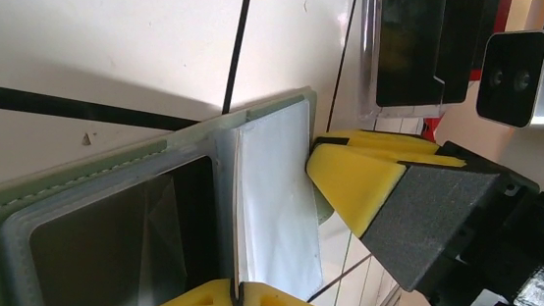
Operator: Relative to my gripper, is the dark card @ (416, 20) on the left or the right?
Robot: Right
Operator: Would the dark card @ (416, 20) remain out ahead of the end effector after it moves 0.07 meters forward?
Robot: Yes
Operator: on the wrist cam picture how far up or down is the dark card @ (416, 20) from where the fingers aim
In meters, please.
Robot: Up 0.046 meters
